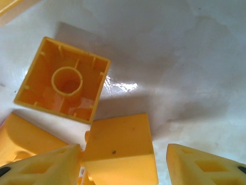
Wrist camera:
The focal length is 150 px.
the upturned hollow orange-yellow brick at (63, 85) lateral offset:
3.2 cm to the left
